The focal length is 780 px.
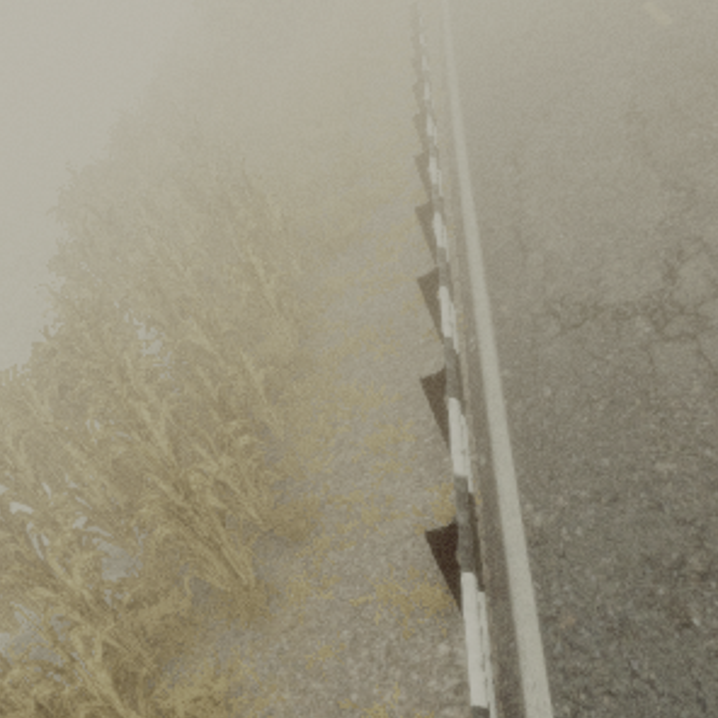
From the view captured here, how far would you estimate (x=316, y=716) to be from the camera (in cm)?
596

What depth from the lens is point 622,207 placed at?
10.3 meters

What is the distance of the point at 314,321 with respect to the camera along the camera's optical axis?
1155cm

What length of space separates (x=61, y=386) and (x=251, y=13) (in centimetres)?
2181

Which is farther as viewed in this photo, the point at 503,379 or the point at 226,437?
the point at 503,379

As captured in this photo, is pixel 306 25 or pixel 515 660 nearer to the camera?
pixel 515 660

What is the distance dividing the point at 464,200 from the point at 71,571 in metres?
8.39

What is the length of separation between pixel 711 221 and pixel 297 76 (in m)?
19.7

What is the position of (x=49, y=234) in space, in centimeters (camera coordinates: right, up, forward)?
(-1050, 423, 2511)

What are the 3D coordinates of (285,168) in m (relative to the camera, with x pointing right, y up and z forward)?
(-1.71, 4.04, 16.93)

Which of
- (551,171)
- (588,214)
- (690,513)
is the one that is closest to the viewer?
(690,513)

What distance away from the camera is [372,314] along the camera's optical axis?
1105cm

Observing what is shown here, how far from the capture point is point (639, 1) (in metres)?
16.6

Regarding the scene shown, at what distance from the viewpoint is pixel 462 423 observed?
703 centimetres

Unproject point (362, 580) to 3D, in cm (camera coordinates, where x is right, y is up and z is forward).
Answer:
(-1, -201, 700)

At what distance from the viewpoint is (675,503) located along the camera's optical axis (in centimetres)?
630

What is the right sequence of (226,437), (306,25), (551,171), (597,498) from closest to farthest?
1. (597,498)
2. (226,437)
3. (551,171)
4. (306,25)

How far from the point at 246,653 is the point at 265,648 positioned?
19cm

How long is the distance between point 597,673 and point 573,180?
765 cm

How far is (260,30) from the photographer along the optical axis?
29.1 m

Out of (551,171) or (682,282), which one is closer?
(682,282)

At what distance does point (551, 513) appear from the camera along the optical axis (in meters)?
6.69

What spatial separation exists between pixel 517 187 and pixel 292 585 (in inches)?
289
